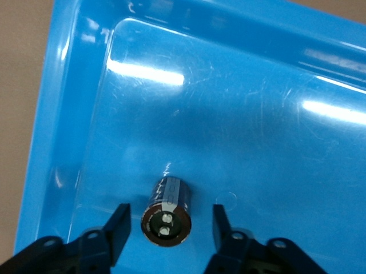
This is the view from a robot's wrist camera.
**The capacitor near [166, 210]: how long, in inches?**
It's about 1.9 inches long.

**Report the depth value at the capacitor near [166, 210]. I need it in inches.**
5.2 inches or so.

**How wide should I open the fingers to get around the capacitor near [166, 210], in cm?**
Around 2.8 centimeters, I'd say.

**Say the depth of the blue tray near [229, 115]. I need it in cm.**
It's 16.0 centimeters away.

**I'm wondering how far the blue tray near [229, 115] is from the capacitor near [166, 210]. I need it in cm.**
About 7.8 centimeters.

